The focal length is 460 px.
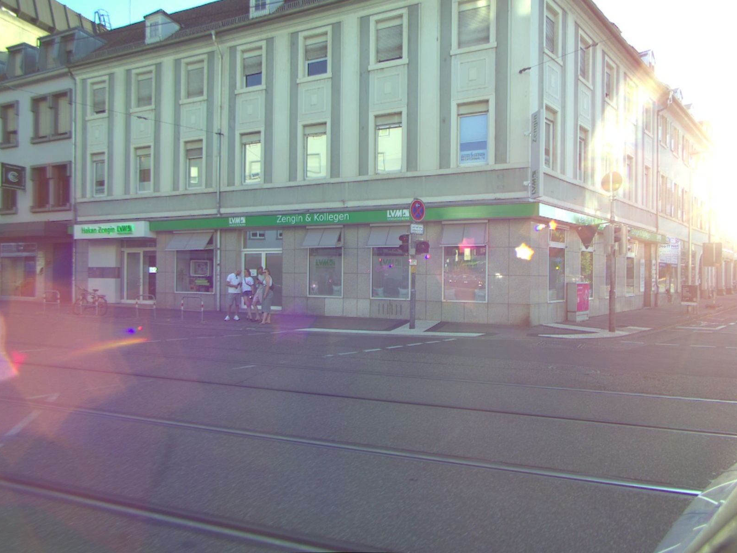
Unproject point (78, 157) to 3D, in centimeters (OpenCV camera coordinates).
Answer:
(-1412, -553, 2146)

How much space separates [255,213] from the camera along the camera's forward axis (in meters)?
17.9

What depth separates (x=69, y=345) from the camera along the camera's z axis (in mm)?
9043

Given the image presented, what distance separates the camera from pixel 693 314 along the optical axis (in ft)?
65.2

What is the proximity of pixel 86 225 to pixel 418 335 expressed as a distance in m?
16.7

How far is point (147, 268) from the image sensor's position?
22287mm

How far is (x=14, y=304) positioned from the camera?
21.0 meters

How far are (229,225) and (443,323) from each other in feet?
30.0

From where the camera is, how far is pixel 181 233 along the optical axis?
749 inches

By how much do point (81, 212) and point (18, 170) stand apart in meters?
4.66

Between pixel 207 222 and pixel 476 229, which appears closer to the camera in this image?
pixel 476 229

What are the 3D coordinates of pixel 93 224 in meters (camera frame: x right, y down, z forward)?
(-12.43, -2.27, 20.07)

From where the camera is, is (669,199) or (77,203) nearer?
(77,203)

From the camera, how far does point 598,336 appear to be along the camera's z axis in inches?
498

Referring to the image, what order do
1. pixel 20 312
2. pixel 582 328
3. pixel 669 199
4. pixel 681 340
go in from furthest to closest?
pixel 669 199 → pixel 20 312 → pixel 582 328 → pixel 681 340

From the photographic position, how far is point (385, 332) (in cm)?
1262

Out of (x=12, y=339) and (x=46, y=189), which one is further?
(x=46, y=189)

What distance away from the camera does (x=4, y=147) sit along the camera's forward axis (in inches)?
919

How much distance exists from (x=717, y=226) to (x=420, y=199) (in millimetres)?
35997

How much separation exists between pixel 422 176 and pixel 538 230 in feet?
13.5

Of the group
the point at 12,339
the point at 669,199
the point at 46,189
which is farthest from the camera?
the point at 669,199

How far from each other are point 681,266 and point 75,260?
36.4 meters

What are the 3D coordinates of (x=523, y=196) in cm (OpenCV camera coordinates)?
(480, -240, 1447)
